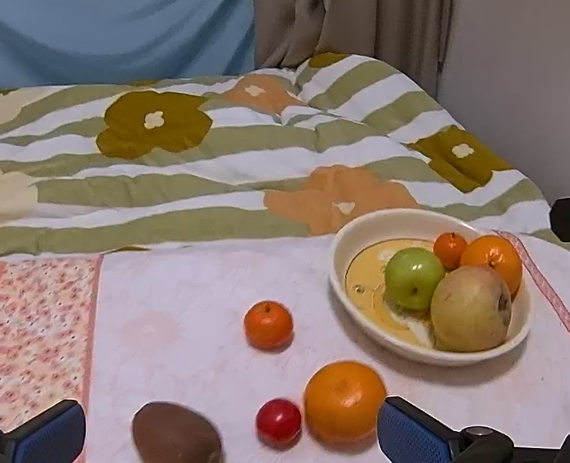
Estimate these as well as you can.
> Is it the case that the flowered quilt @ x=142, y=155 lies farther from the camera than the green apple @ x=412, y=277?
Yes.
> Is it the case that the cream bowl @ x=354, y=239 lies farther from the camera than the tan apple @ x=467, y=308?
Yes.
> Is it the case that point x=329, y=50 lies farther from the camera than the small tangerine @ x=449, y=247?
Yes.
> Is it the case that the kiwi @ x=176, y=444 lies farther from the camera than the pink towel @ x=174, y=312?
No.
